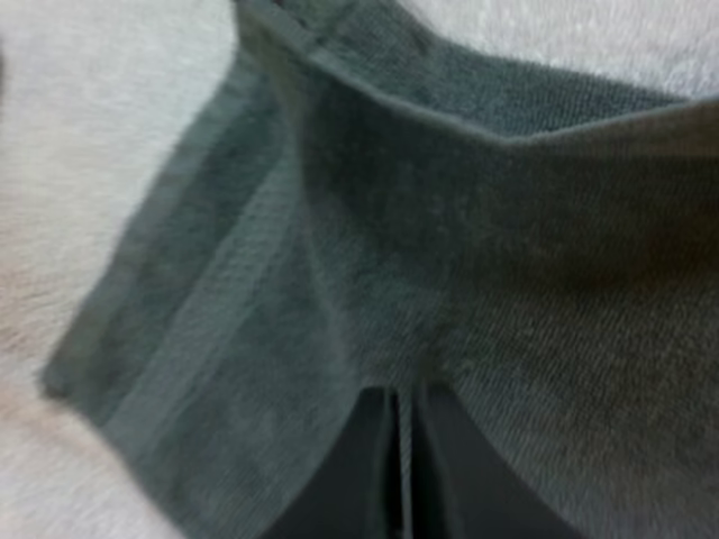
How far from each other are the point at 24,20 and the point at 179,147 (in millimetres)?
124

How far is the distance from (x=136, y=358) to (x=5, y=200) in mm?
116

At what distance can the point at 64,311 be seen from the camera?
12.85 inches

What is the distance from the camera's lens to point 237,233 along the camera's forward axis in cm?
29.9

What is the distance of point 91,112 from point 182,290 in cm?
10.3

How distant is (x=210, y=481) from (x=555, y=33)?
226 mm

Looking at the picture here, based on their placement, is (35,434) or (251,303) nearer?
(251,303)

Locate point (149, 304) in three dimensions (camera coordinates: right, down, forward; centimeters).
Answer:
(-9.8, 1.1, 30.8)

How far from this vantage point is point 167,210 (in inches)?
12.31

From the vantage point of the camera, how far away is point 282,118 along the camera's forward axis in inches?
10.50

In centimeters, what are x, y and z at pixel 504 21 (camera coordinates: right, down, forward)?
(5.3, -10.0, 26.6)

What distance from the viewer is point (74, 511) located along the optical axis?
1.026 ft

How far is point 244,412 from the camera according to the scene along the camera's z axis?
11.00 inches

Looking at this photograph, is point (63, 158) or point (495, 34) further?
point (63, 158)

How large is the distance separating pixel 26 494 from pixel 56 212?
0.441 ft

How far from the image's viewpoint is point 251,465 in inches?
11.07

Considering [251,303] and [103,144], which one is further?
[103,144]

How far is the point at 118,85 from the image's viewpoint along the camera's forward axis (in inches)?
12.94

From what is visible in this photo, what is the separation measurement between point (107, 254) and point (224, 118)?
0.084 metres

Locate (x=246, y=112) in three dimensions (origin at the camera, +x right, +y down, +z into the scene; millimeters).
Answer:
(-53, -74, 303)

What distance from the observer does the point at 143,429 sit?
0.300m
